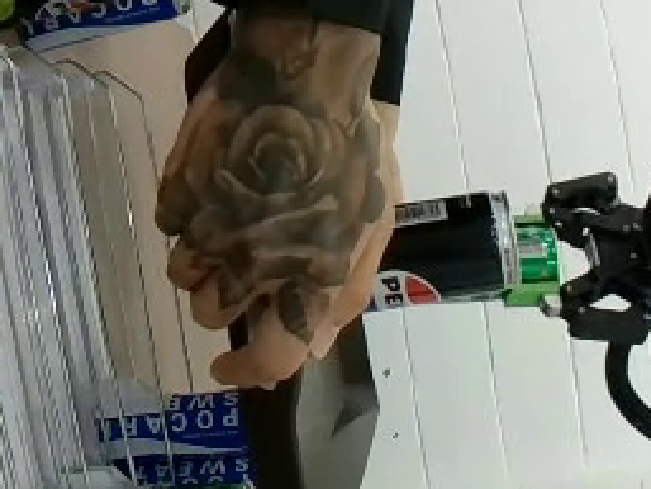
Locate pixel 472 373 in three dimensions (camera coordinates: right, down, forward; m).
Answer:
(0.336, 0.291, 2.062)

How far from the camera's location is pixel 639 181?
2.004 m

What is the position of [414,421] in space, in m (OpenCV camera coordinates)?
(0.206, 0.406, 2.086)

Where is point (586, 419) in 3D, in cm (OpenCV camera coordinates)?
(59.9, 39.1, 201.9)

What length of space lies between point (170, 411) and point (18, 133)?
0.243 metres

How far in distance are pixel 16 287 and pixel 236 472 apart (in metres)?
0.224

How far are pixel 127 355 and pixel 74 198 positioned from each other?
0.160 meters

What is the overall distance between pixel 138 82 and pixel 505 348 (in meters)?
1.319

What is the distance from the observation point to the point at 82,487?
2.012 ft

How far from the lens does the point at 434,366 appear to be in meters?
2.076

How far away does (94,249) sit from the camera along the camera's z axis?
78.2 cm

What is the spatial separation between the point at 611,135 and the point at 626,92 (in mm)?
106

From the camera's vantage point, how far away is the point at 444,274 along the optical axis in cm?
65.2

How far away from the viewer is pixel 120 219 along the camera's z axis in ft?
2.772

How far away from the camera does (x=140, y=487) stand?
0.629 m

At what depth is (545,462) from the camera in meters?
2.035

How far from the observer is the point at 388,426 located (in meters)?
2.095
